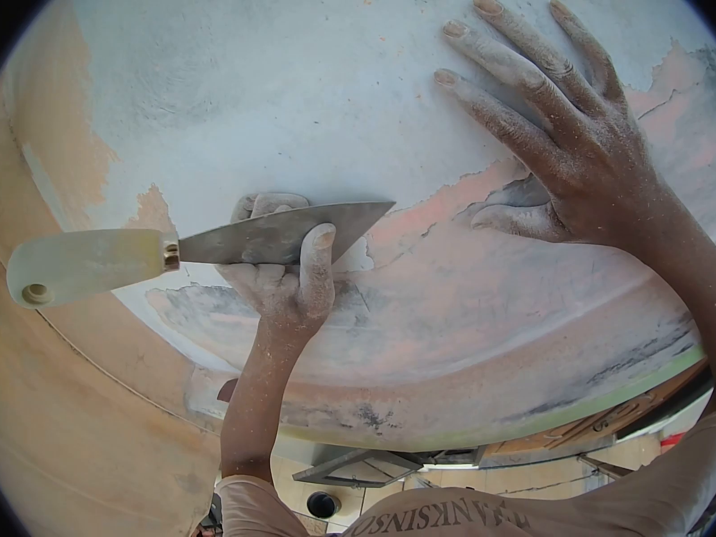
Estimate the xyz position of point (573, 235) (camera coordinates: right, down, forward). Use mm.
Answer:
(122, -20, 121)

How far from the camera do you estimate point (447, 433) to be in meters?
0.274

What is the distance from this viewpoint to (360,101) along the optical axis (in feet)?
0.405

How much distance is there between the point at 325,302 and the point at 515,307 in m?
0.168

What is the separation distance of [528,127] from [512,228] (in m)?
0.062

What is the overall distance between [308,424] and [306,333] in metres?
0.280

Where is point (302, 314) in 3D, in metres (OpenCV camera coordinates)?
(-0.036, 0.030, 0.177)

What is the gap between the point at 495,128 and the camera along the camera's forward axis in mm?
101

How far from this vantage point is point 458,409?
0.281 m

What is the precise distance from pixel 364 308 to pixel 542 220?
0.557ft

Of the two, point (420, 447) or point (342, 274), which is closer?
point (342, 274)

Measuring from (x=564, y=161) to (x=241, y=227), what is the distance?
0.150m

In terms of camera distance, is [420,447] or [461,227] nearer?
[461,227]

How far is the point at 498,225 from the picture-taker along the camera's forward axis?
14.2 cm

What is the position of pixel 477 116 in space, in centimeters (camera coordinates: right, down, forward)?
(5.3, -7.0, 10.3)

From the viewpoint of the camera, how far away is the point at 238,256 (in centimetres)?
13.3

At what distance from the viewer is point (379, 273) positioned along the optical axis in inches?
8.42

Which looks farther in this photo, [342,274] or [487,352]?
[487,352]

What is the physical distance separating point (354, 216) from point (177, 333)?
1.547ft

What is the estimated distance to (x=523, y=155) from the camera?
0.338ft

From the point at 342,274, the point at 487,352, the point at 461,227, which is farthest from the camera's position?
the point at 487,352

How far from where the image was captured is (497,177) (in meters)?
0.138

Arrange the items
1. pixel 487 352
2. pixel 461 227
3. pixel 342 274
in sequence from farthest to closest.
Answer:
1. pixel 487 352
2. pixel 342 274
3. pixel 461 227
